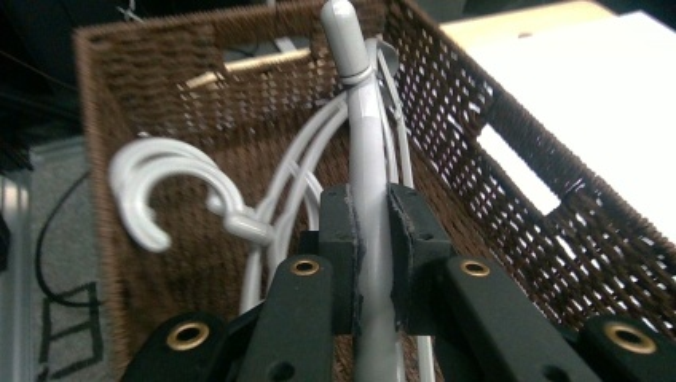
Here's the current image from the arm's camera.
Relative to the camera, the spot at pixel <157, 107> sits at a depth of 0.288 m.
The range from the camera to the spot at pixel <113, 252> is 0.149 m.
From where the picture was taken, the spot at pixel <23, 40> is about 0.900 m away.
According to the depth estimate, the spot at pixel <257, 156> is 0.333 m from the camera.
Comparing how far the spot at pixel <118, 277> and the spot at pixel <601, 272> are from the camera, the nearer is the spot at pixel <118, 277>.
